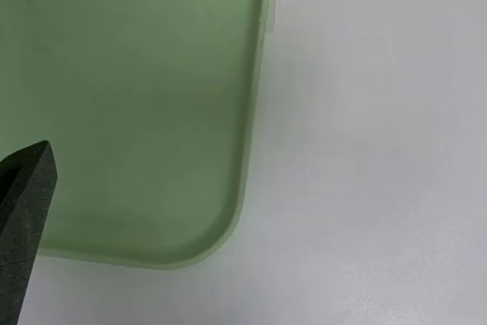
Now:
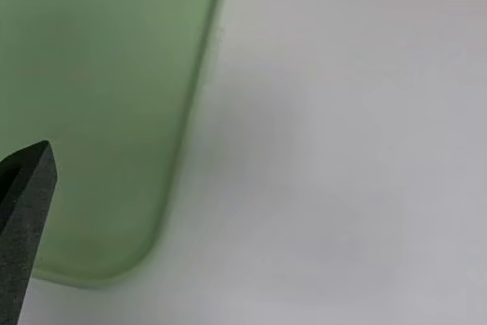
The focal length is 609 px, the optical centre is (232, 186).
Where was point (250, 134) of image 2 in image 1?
[321, 85]
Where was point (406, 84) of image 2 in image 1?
out of view
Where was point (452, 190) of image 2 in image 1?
out of view
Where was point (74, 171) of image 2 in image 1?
[134, 148]
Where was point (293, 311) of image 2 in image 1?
[385, 274]
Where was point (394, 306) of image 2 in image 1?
out of view
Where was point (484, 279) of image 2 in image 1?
out of view
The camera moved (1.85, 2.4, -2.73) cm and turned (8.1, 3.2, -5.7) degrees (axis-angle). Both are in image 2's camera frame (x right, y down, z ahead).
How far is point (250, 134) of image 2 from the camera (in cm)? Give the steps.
Same point in image 1: (321, 85)
Lens distortion: small
Without the rotation = (321, 85) rotated by (-8.1, -3.2, 5.7) degrees = (291, 180)
Shift in y = 180 - 134 = 46 px
Pixels from centre = 180 - 186 = -6 px
Depth = (focal length * move down - pixels from centre * move ahead) / shift = (609 * 2.4 - (-6) * (-2.73)) / 46 = (1461.6 - 16.38) / 46 = 1445.22 / 46 = 31.4 cm
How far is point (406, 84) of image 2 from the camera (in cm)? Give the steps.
Same point in image 1: out of view, so can't triangulate
Estimated depth ≈ 32.0 cm
